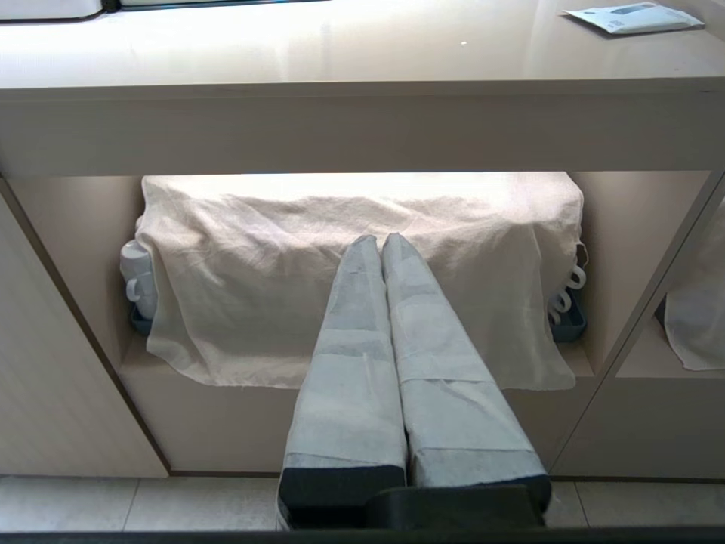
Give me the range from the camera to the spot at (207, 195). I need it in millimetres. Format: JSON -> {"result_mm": 824}
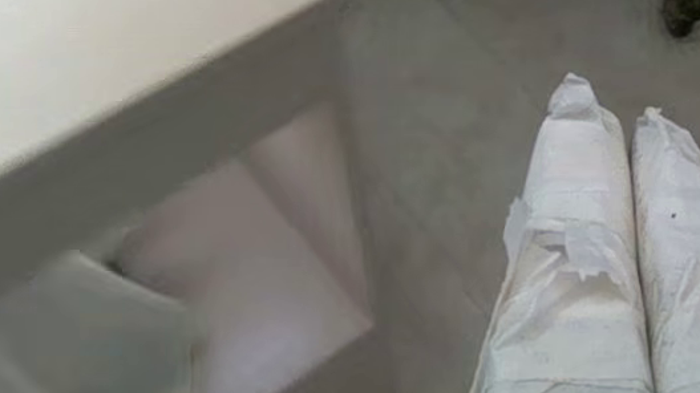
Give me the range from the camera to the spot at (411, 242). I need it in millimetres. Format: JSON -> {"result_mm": 1436}
